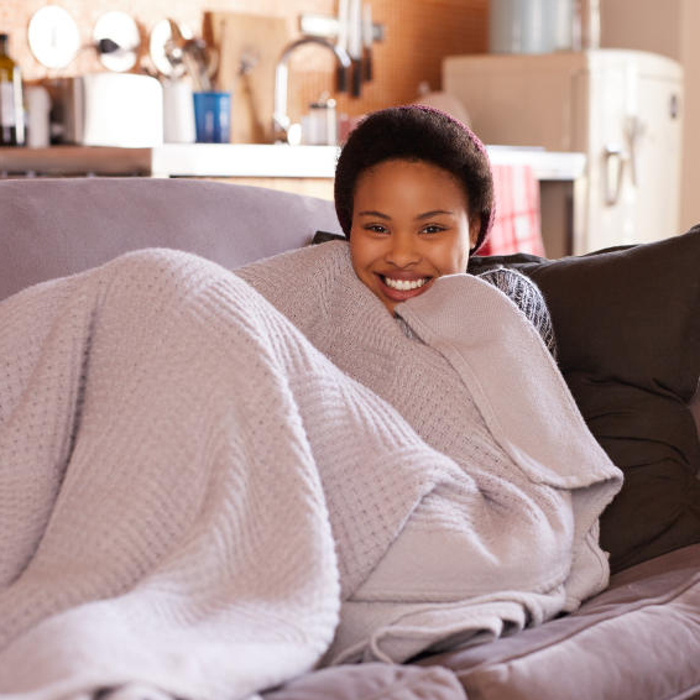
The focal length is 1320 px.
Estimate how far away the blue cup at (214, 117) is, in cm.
382.2
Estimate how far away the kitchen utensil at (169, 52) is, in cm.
391.4
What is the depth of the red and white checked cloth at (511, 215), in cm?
401.2
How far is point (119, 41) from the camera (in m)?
3.809
